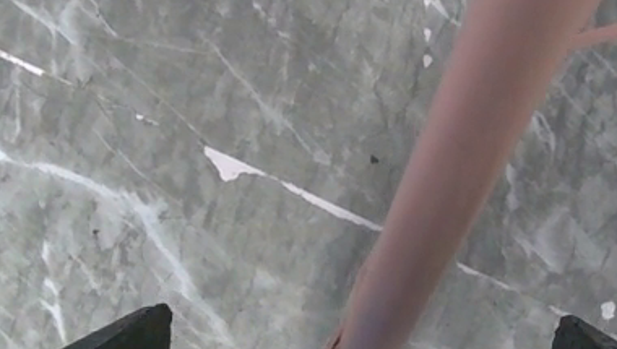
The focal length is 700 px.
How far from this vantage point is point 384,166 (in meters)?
0.282

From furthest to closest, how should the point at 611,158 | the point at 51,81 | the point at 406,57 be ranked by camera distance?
the point at 51,81 → the point at 406,57 → the point at 611,158

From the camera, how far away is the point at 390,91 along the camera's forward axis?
285mm

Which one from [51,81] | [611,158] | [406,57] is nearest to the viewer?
[611,158]

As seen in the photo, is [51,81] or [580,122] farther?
[51,81]

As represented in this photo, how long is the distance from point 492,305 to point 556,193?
0.051 metres

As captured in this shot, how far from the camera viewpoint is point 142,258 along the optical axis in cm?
29.6

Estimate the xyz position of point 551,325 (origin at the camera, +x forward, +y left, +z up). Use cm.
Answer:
(26.1, -9.5, -5.9)

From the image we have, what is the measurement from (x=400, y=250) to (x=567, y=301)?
0.068m

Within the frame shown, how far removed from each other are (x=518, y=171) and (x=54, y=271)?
19.6 cm

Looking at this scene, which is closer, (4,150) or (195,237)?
(195,237)

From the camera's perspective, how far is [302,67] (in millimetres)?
293

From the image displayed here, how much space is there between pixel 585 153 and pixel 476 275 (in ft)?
0.211

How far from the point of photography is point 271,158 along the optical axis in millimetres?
291

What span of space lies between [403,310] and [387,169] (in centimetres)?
5.7

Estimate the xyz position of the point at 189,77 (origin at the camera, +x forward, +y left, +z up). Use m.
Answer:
(0.302, 0.048, 0.039)

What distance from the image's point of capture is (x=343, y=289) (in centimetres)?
27.9

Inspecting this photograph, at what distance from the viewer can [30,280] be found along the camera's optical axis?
0.304m

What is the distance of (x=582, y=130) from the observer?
10.57 inches

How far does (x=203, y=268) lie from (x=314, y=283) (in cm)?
4.6

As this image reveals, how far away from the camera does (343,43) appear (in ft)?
0.956

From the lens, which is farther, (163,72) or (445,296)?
(163,72)

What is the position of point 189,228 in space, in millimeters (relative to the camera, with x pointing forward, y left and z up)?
(294, 48, -23)
